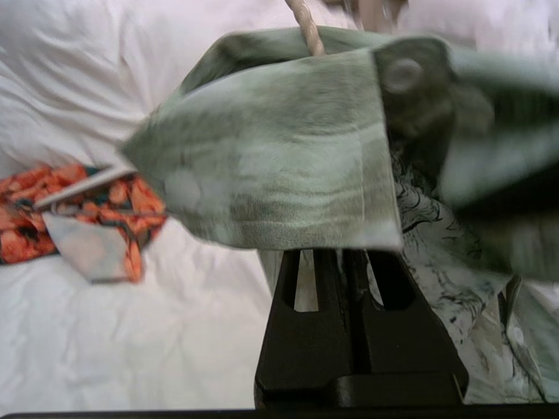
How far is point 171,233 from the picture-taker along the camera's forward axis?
0.696m

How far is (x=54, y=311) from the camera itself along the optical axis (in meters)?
0.567

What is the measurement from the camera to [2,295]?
0.613 metres

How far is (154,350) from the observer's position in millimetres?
481

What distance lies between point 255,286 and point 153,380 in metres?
0.177

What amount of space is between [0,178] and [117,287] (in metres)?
0.593

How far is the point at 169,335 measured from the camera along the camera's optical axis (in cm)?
49.7

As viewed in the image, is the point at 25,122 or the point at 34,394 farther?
the point at 25,122

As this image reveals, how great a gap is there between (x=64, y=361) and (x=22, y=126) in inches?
25.47

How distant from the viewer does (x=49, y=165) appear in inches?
34.70

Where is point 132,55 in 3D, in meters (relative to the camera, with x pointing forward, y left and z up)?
(0.800, 0.306, 0.321)

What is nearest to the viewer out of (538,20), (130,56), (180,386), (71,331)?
(180,386)

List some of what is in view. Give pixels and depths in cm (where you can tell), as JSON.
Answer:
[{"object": "thin cream-coloured hanger", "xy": [304, 23]}, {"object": "large white pillow", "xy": [39, 93], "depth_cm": 87.2}, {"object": "crumpled orange-red floral garment", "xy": [64, 216], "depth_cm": 72.7}]

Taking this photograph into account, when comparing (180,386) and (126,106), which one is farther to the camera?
(126,106)

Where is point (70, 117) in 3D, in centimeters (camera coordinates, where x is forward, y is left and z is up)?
(86.0, 46.7, 20.4)

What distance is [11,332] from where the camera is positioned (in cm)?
54.4

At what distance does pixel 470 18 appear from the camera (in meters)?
1.167

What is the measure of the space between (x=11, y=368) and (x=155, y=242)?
26.7 centimetres
